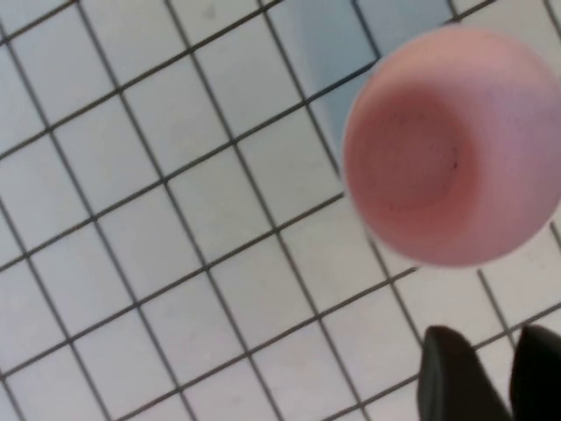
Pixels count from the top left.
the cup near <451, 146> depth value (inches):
10.1
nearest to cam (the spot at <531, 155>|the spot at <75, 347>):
spot at <531, 155>
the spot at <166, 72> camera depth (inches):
10.7
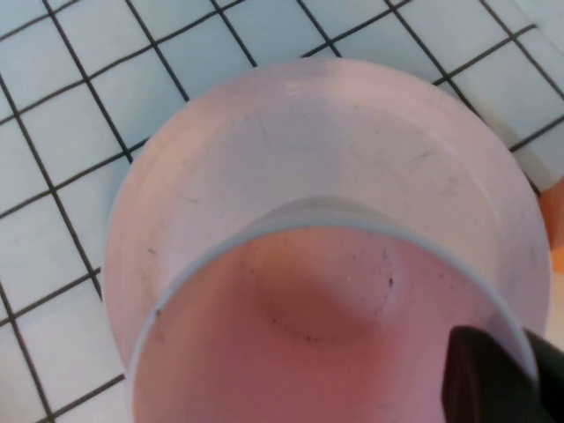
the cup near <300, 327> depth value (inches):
8.6
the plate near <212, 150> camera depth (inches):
10.1
